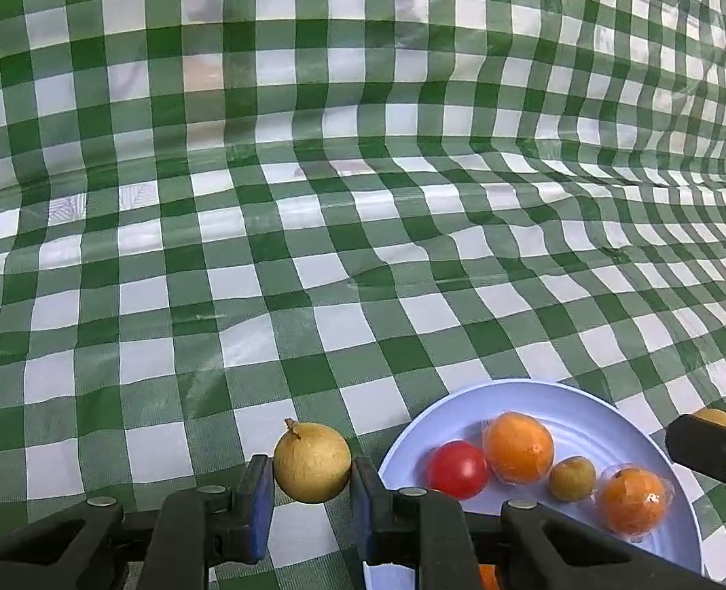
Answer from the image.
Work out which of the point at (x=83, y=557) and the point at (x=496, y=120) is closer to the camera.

the point at (x=83, y=557)

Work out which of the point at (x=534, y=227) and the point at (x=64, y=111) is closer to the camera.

the point at (x=64, y=111)

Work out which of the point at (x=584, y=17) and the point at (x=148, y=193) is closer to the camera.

the point at (x=148, y=193)

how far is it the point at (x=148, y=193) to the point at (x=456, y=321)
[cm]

26.2cm

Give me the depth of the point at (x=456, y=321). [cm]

33.3cm

